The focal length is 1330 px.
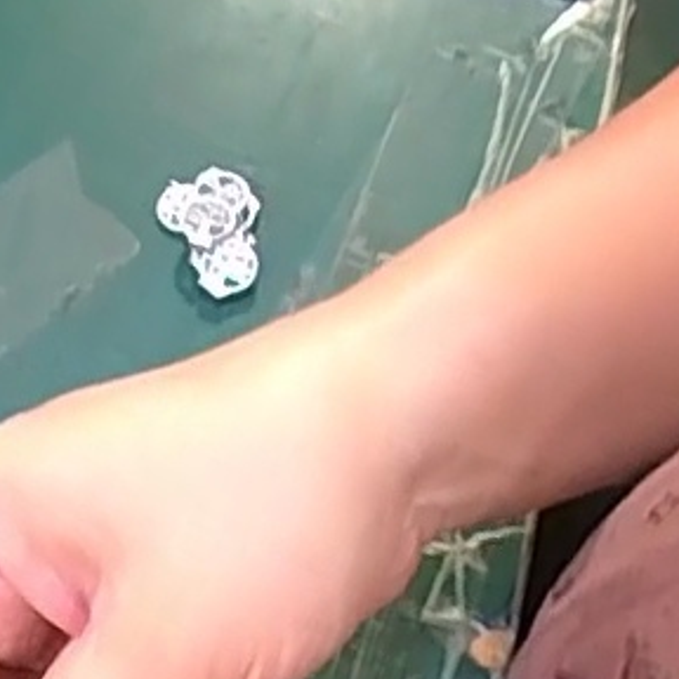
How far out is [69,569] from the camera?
206 mm

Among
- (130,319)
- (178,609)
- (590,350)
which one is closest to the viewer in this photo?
(178,609)

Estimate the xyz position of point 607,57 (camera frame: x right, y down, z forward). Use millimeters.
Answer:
(77, -81, 396)

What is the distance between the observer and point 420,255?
24.6 cm

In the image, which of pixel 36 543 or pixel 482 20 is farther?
pixel 482 20

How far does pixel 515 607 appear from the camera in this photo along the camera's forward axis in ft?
1.007

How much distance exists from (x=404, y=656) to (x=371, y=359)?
10.2cm

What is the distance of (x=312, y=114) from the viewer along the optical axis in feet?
1.237

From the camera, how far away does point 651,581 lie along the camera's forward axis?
21.0 cm

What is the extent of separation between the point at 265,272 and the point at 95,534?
0.155 meters

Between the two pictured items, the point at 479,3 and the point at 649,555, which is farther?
the point at 479,3

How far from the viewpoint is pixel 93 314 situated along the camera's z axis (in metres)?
0.340

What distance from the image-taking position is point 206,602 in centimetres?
19.8

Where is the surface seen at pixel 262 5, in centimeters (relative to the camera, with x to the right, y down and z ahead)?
(-2.3, -9.8, 39.5)

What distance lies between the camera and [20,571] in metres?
0.207

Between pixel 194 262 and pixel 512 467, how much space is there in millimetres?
130

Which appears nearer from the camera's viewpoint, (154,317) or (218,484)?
(218,484)

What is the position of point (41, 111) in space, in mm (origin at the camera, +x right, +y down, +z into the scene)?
(-85, -65, 376)

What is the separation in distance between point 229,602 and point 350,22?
0.237 meters

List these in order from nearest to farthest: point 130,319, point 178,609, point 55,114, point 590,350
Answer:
point 178,609 → point 590,350 → point 130,319 → point 55,114

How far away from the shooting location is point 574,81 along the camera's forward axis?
39.0cm

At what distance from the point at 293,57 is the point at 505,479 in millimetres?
180

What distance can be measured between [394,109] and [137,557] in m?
0.212
